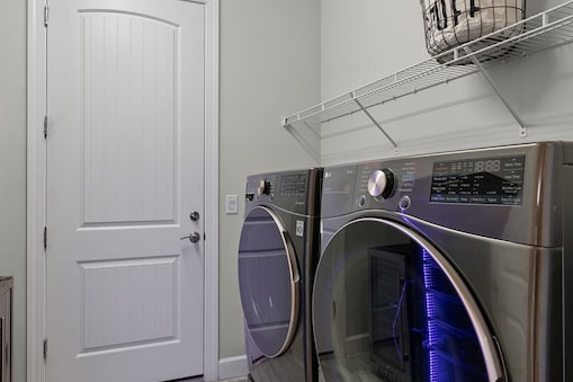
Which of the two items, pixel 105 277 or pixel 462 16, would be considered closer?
pixel 462 16

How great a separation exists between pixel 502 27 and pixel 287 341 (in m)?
1.20

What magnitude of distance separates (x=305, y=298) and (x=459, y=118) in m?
0.99

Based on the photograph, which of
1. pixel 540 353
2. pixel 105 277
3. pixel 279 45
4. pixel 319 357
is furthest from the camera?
pixel 279 45

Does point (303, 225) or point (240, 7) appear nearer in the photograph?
point (303, 225)

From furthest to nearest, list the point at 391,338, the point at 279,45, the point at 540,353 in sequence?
the point at 279,45, the point at 391,338, the point at 540,353

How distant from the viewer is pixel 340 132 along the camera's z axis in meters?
2.46

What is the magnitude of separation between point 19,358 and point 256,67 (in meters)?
2.03

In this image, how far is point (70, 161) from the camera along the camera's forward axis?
6.67ft

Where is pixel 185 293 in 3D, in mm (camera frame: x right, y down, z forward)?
(-587, 591, 2302)

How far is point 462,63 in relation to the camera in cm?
150

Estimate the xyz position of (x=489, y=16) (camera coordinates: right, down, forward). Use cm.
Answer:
(60, -52, 127)

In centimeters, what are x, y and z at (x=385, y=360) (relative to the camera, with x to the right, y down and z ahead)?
(24, 41, 100)

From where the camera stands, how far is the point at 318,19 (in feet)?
8.73

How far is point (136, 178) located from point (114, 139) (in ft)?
0.79

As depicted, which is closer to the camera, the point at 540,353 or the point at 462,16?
the point at 540,353

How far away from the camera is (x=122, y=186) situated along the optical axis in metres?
2.15

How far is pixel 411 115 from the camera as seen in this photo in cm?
195

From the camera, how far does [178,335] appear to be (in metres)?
2.29

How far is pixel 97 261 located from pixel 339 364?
1.52 meters

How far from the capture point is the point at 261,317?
162 cm

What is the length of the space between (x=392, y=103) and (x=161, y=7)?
1.37 m

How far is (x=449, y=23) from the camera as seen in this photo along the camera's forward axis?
1.33 meters
